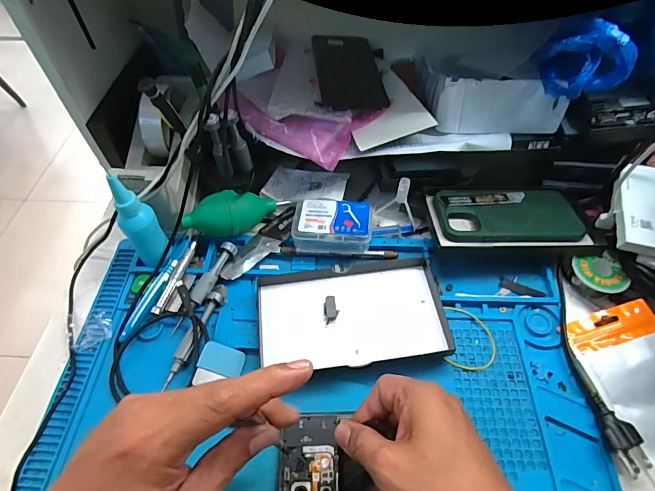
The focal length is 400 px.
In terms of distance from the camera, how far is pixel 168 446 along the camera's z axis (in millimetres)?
209

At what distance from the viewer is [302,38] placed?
1.707ft

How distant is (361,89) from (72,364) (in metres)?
0.412

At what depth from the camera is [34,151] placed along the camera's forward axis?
1796 millimetres

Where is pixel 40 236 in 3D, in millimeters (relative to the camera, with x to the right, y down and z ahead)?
(-1005, -33, 1409)

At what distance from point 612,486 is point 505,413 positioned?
0.087 metres

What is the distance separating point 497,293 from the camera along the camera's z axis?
42.1 cm

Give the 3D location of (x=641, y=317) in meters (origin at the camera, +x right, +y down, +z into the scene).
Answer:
(0.296, 0.068, 0.378)

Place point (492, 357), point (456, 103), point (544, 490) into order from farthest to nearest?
1. point (456, 103)
2. point (492, 357)
3. point (544, 490)

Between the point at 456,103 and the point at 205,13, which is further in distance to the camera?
the point at 205,13

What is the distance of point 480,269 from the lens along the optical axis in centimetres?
43.3

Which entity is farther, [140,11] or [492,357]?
[140,11]

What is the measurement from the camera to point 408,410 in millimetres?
270

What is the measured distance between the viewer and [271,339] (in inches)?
14.88

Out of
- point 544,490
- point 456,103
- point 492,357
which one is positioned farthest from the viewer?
point 456,103

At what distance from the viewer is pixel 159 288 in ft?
1.356

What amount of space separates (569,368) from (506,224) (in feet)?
0.491

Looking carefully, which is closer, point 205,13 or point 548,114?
point 548,114

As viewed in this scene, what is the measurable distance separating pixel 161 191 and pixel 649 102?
0.519m

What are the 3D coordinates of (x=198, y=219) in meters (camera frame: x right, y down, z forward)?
(-0.139, -0.028, 0.433)

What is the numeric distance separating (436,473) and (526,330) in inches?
8.36

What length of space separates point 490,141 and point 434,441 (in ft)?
1.045

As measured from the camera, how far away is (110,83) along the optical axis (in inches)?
18.59
